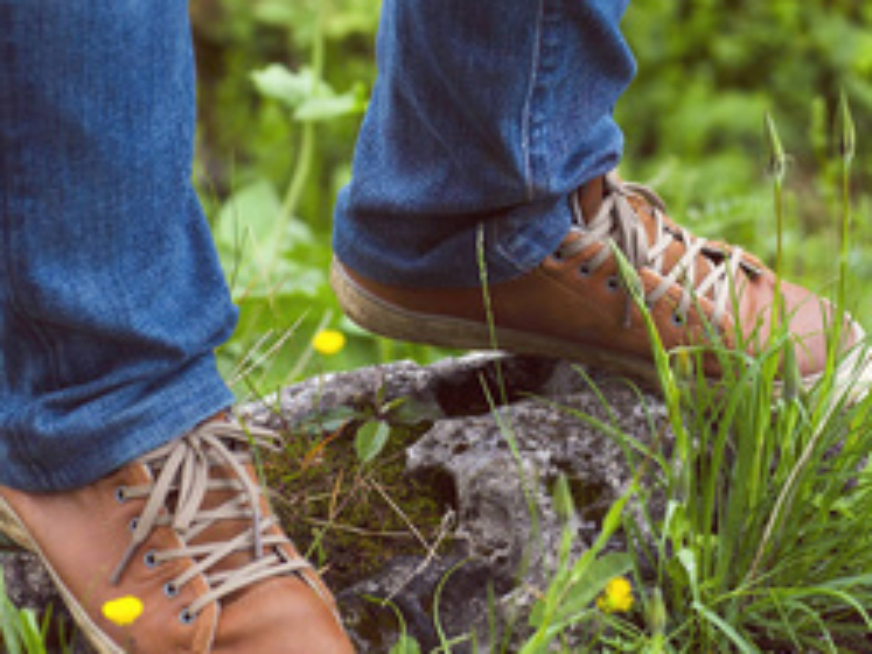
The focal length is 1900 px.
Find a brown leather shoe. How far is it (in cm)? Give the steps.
Pixel: (611, 309)
Opposite edges: (330, 281), (849, 316)
Size in the image = sqrt((849 - 330)^2 + (316 - 281)^2) = 520 px
True size: about 29.0 cm
Depth = focal length * true size / size in the image = 1900 * 29.0 / 520 = 106.0 cm
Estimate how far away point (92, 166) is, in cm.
86.4
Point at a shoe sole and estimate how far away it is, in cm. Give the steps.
Pixel: (534, 344)
Opposite edges: (344, 309), (870, 386)
Size in the image = sqrt((870 - 344)^2 + (386 - 309)^2) = 532 px
True size: about 30.2 cm
Depth = focal length * true size / size in the image = 1900 * 30.2 / 532 = 107.9 cm
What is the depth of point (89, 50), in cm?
84.3
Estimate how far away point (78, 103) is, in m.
0.850
